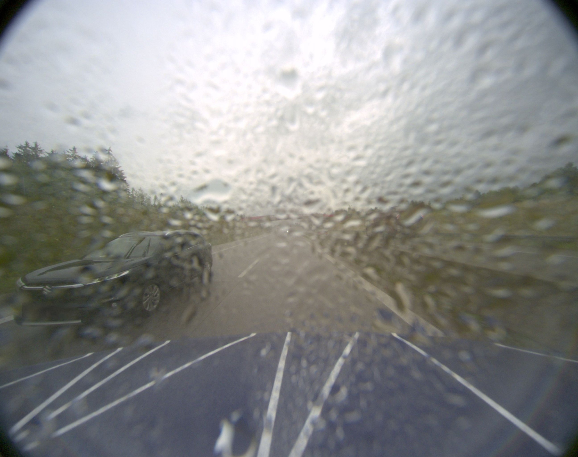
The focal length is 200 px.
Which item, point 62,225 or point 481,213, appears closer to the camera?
point 62,225

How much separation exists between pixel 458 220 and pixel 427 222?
1438 centimetres

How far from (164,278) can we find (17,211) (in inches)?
641

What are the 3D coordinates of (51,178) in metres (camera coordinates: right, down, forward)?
(-22.72, -4.98, 19.35)

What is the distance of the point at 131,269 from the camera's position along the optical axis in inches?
146

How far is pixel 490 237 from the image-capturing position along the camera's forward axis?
16.3 meters

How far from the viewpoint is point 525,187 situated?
2279cm

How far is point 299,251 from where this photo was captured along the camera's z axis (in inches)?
546

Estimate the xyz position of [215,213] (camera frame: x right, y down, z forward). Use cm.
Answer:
(-2230, -515, 6085)

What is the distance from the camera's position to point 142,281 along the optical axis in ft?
11.7

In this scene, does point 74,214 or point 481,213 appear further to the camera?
point 481,213

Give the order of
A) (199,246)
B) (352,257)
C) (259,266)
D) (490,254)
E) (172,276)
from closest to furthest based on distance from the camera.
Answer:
(172,276) < (199,246) < (259,266) < (352,257) < (490,254)

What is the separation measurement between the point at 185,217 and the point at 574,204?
4407 cm

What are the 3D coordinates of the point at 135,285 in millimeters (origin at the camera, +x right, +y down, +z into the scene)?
(-2572, 912, 3367)

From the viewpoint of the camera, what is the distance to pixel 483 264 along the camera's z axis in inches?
340

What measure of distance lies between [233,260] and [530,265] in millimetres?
12830

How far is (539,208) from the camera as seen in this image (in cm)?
1883

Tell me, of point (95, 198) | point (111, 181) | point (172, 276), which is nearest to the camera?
point (172, 276)

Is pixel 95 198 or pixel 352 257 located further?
pixel 95 198

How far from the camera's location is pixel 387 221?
20.5 meters

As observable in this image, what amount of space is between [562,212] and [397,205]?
1337cm

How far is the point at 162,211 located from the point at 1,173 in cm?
1615

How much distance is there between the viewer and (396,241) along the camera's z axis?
1830 centimetres
